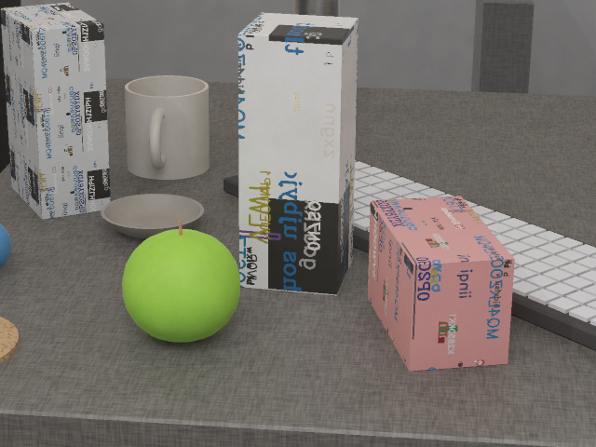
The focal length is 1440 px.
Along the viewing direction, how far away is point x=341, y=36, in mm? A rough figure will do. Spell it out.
one thousand ten millimetres
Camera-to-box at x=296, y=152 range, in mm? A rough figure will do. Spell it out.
one thousand thirty-nine millimetres
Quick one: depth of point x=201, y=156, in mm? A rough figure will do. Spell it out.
one thousand three hundred thirty-one millimetres
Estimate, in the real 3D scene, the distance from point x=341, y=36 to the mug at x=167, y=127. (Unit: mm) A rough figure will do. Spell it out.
three hundred thirty-one millimetres
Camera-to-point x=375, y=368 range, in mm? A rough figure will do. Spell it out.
nine hundred sixty-one millimetres
